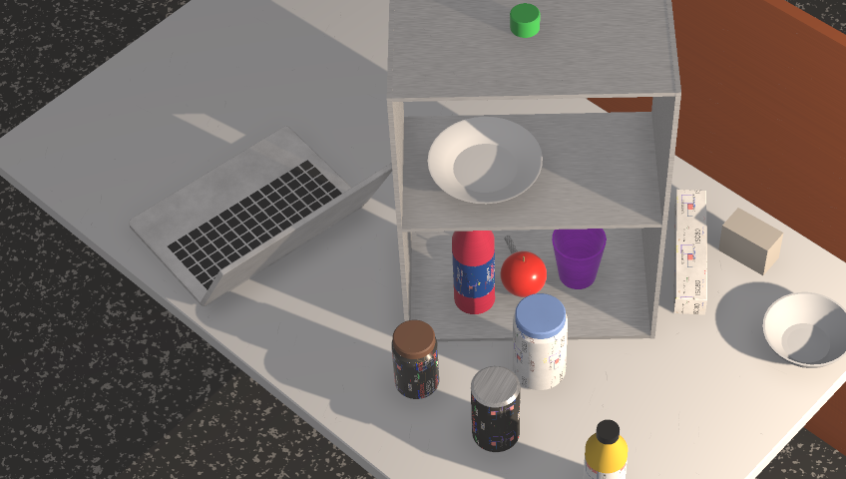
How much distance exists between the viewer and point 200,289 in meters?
2.68

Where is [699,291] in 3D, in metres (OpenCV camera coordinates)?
(0.397, 0.075, 2.608)

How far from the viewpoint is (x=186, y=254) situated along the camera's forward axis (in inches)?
106.96

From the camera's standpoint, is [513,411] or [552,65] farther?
[513,411]

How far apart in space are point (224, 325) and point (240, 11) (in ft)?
2.12

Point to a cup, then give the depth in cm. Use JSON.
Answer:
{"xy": [579, 255], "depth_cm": 268.0}

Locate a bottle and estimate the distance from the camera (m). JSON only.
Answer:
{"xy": [474, 270], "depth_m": 2.554}

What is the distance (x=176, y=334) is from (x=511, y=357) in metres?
1.11

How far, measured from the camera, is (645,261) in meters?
2.66

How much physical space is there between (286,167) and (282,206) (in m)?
0.08

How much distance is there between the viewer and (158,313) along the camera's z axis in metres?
3.56

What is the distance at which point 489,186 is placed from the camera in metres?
2.45

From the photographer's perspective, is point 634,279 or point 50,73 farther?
point 50,73

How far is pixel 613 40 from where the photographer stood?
2.26 m

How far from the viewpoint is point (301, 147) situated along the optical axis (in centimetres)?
284.2

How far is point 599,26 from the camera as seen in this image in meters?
2.27

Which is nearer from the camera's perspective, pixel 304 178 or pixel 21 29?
pixel 304 178

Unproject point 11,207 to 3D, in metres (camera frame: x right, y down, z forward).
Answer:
(-0.849, -0.067, 3.747)

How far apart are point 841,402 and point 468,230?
1.09m
